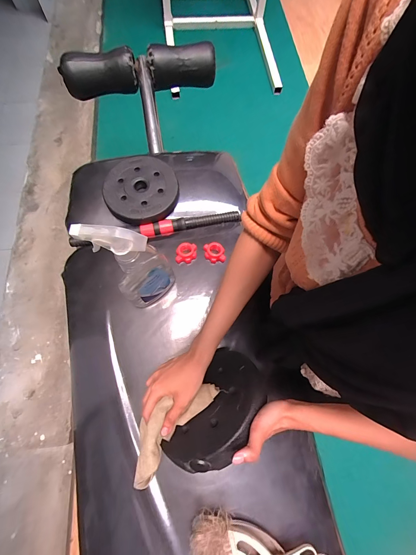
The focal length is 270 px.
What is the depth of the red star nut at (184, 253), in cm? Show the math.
Opposite edges: (186, 242), (186, 264)
Actual size ≈ 4.6 cm
Size in the image = 264 − 242 = 22 px
Distance = focal length × actual size / size in the image = 270 × 4.6 / 22 = 56.5 cm
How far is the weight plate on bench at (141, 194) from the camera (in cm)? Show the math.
Opposite edges: (102, 190), (179, 190)
Actual size ≈ 18.3 cm
Size in the image = 179 − 102 = 77 px
Distance = focal length × actual size / size in the image = 270 × 18.3 / 77 = 64.2 cm
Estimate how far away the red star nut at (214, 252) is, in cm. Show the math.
Opposite edges: (203, 251), (225, 251)
Actual size ≈ 4.4 cm
Size in the image = 225 − 203 = 22 px
Distance = focal length × actual size / size in the image = 270 × 4.4 / 22 = 54.0 cm
